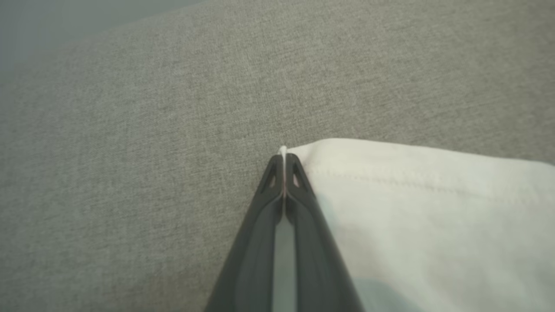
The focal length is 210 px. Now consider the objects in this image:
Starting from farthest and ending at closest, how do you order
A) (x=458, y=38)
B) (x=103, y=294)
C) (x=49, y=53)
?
(x=49, y=53) → (x=458, y=38) → (x=103, y=294)

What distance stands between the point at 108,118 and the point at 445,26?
184 millimetres

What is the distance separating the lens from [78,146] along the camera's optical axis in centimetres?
10.5

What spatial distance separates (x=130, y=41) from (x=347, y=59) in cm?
13.0

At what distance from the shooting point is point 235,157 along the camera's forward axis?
0.307 ft

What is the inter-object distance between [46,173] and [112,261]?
6.3 centimetres

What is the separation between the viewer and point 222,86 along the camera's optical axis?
107 mm

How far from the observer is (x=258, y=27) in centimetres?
11.9

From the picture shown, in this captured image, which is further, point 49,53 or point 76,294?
point 49,53

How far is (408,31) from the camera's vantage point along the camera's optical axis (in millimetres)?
108

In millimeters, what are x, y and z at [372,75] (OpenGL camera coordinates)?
(46, 36, -101)

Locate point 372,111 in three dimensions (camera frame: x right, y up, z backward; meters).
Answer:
(0.043, 0.017, -0.095)

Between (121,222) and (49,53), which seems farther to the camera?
(49,53)

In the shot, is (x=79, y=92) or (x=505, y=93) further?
(x=79, y=92)

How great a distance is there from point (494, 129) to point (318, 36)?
9.2 centimetres

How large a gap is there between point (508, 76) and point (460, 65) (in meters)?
0.023

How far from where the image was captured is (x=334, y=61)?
105 mm

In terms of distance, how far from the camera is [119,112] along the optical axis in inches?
4.26

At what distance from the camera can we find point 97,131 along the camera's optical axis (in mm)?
106

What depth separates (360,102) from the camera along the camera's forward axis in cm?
9.7

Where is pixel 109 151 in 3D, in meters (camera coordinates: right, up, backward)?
(-0.083, -0.001, -0.101)

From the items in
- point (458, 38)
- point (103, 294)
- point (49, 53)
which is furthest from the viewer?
point (49, 53)
